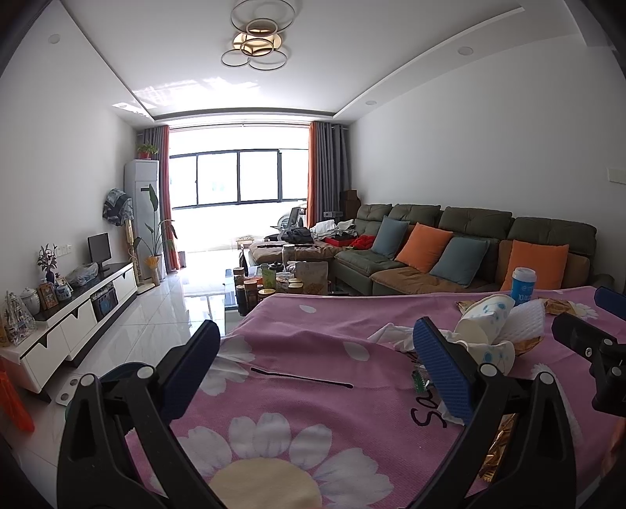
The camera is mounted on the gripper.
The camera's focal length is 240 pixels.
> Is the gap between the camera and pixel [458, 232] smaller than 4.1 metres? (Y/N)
Y
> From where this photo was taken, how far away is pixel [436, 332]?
0.09 metres
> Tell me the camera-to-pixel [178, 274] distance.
3.15 metres
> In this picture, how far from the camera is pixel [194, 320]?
1.81 metres
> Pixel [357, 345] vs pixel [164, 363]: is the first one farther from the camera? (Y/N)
Y
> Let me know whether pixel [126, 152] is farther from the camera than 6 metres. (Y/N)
N
